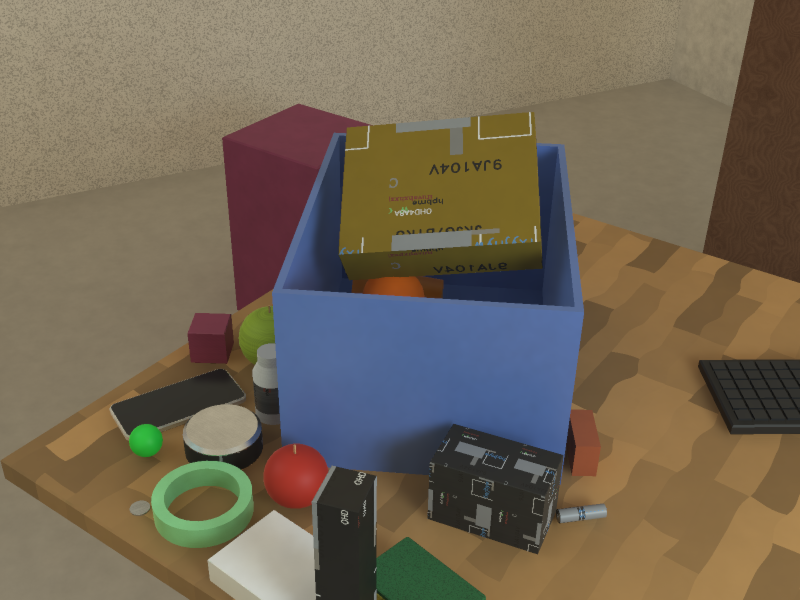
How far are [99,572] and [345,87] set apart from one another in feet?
7.691

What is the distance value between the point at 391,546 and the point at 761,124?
1.301 metres

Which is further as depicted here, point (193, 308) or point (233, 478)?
point (193, 308)

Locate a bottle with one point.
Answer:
(266, 385)

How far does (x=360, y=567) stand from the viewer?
80.5 cm

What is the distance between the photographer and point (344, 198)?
43.87 inches

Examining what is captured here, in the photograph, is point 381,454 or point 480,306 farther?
point 381,454

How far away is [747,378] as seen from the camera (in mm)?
1195

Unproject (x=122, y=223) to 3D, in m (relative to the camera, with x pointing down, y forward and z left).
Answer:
(-0.263, 3.384, 0.953)

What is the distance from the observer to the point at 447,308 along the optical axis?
37.26 inches

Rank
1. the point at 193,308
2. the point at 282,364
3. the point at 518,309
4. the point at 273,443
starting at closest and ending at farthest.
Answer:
the point at 518,309 < the point at 282,364 < the point at 273,443 < the point at 193,308

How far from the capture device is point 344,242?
1085mm

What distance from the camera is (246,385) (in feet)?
3.907

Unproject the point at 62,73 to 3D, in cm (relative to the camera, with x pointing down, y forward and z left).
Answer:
(-77.0, 335.1, 114.8)

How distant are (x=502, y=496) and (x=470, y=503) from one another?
38mm

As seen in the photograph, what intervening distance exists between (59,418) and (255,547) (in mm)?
1727

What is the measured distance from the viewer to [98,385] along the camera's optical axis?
8.577 ft

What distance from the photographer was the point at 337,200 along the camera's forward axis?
1306 millimetres
